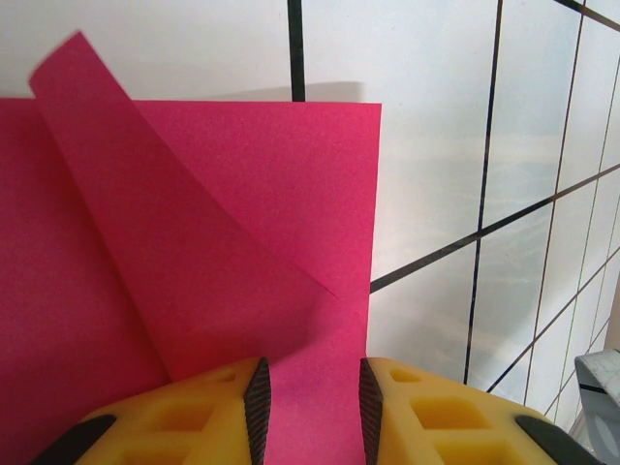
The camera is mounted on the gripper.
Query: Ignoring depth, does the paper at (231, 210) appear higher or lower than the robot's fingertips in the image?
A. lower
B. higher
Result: B
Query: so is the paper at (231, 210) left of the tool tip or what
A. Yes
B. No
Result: A
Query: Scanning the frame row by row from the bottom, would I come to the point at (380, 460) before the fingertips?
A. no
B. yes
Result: B
